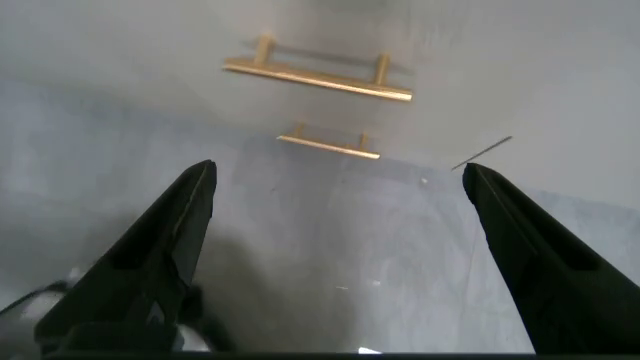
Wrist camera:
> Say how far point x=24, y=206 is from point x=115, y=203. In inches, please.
7.9 inches or so.
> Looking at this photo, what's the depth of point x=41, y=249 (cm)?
It's roughly 65.6 centimetres from the lens.
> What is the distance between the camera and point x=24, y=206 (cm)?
I'd estimate 66.3 centimetres.
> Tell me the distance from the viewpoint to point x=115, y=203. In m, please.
Approximately 0.642 metres.
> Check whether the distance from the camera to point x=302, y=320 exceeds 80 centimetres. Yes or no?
no
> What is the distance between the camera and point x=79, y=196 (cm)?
Roughly 65.0 centimetres from the viewpoint.
